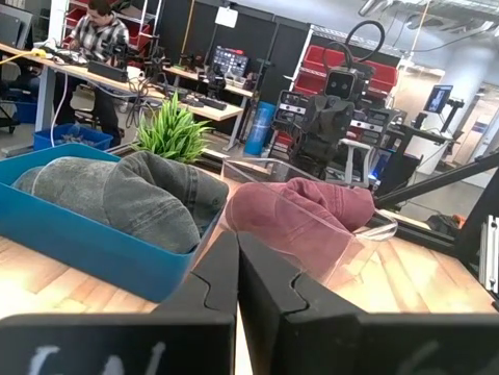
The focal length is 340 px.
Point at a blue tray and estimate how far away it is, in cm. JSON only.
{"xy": [96, 249], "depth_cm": 34.1}
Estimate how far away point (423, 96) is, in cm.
414.4
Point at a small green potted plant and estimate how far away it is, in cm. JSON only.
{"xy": [169, 136], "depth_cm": 49.4}
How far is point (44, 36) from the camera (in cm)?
263.3
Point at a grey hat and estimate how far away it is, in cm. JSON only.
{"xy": [147, 194], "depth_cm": 35.3}
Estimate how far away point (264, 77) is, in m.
4.32
